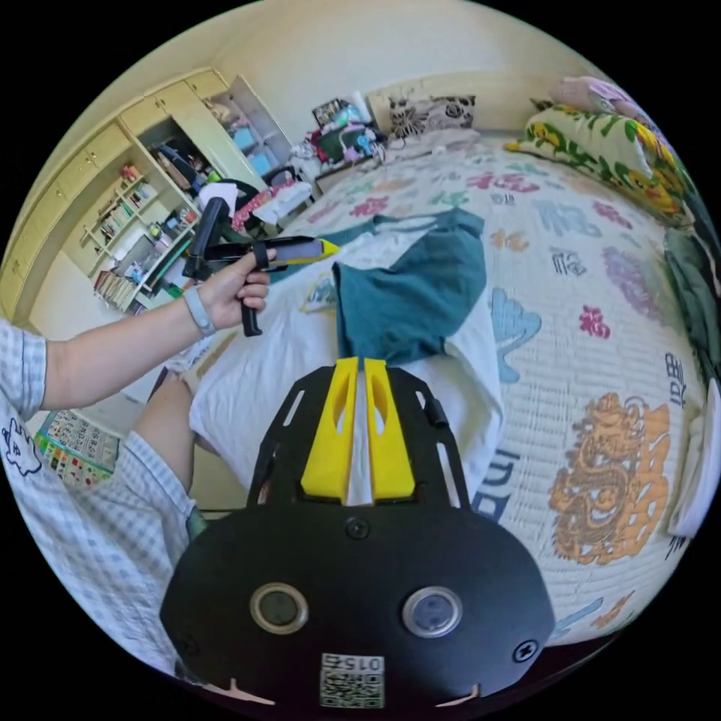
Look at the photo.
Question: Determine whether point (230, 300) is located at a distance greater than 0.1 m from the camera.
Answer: yes

